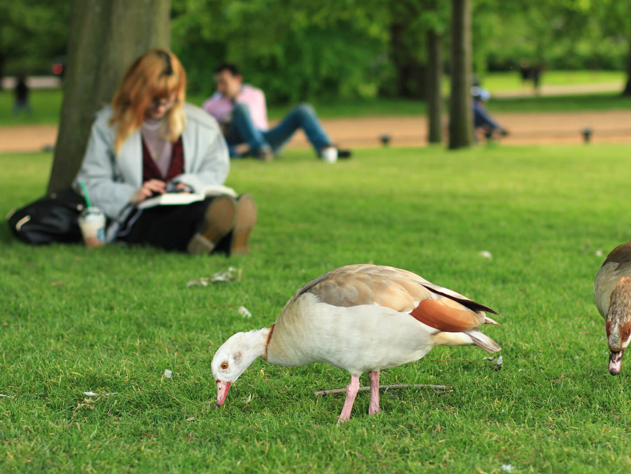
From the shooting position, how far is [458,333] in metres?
3.51

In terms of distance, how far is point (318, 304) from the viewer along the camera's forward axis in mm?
3522

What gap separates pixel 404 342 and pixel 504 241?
4.45 m

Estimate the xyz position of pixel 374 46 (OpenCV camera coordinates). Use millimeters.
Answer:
(2907, -9383, 39323)

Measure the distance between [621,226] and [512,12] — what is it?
1363 centimetres

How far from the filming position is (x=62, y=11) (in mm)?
50657

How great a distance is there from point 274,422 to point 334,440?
0.33 meters

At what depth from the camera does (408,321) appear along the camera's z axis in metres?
3.48

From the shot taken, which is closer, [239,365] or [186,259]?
[239,365]

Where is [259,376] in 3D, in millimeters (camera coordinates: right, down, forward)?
(-301, 744, 4281)

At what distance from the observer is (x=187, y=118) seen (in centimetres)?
755

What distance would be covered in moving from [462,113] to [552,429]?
14698 millimetres

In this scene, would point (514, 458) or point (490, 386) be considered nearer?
point (514, 458)

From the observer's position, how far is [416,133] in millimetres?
26826

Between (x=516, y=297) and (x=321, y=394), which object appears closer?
(x=321, y=394)

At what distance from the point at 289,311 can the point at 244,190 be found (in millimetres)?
8068

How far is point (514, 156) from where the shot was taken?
1639 cm

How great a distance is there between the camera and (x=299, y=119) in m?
15.3

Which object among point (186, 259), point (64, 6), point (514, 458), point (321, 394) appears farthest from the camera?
point (64, 6)

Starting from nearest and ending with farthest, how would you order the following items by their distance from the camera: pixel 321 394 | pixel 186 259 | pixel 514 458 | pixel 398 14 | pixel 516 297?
pixel 514 458, pixel 321 394, pixel 516 297, pixel 186 259, pixel 398 14

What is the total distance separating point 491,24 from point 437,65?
12.9 feet

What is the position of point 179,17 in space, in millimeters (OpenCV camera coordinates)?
(-3896, -6292, 23055)

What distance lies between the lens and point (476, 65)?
132 ft
